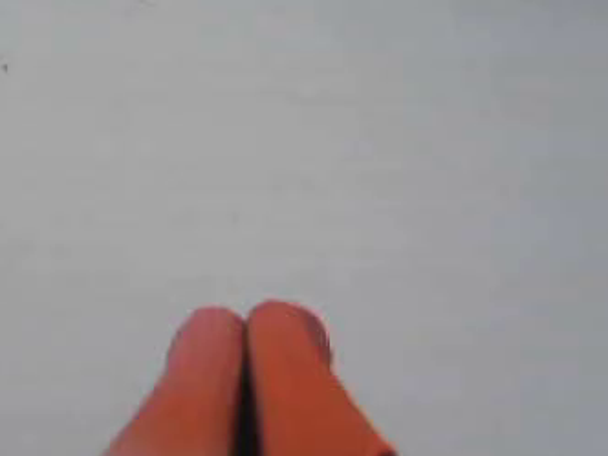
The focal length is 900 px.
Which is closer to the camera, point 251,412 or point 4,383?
point 251,412

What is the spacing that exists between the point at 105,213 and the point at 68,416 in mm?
108

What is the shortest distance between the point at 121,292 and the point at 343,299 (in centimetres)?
8.9

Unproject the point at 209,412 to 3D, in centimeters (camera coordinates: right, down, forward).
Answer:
(-0.9, 1.8, 9.0)

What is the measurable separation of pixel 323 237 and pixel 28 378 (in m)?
0.139

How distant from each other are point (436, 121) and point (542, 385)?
175 mm

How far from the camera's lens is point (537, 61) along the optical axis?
54.3 centimetres

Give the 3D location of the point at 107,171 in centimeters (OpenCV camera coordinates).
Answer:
(-9.3, -2.7, 42.1)

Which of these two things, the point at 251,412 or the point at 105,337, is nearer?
the point at 251,412

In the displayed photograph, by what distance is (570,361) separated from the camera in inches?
14.22

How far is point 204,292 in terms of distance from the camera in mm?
367

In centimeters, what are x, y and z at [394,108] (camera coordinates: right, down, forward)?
(4.9, -6.4, 48.7)

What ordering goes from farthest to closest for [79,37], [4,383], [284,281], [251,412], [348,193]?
[79,37] > [348,193] > [284,281] > [4,383] > [251,412]

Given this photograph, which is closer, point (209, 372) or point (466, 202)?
point (209, 372)

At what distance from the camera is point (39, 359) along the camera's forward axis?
333 mm

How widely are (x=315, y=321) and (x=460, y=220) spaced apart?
10.1 cm

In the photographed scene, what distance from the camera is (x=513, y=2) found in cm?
60.2

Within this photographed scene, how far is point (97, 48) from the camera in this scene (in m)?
0.506

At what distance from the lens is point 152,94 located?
475mm

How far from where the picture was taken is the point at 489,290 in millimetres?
387

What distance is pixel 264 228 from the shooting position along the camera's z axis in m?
0.401

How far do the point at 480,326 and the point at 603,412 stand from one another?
0.053m

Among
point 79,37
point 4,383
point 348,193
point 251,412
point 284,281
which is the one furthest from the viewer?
point 79,37
